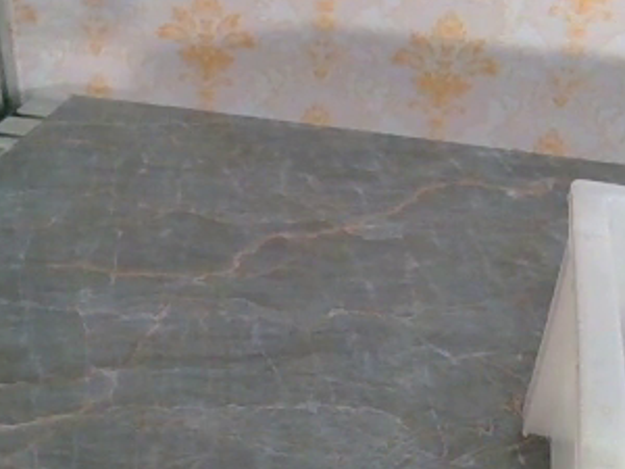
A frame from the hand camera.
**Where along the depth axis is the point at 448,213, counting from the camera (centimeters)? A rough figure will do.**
40 cm.

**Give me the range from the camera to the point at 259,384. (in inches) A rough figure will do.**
11 in.

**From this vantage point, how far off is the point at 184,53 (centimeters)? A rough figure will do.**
51 cm.

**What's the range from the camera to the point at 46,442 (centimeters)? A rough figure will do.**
26 cm.

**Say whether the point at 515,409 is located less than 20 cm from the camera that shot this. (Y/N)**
N.

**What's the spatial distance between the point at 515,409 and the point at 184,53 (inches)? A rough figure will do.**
13 in.

